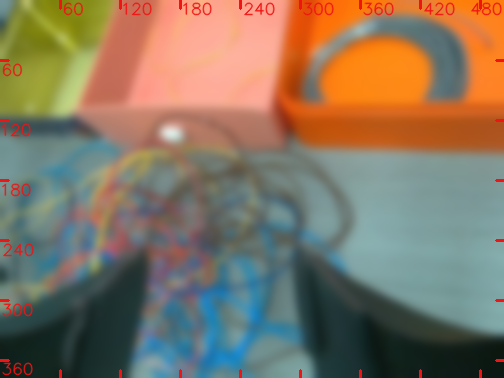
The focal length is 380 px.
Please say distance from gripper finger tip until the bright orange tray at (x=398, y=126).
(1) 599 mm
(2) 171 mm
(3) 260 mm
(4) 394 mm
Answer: 2
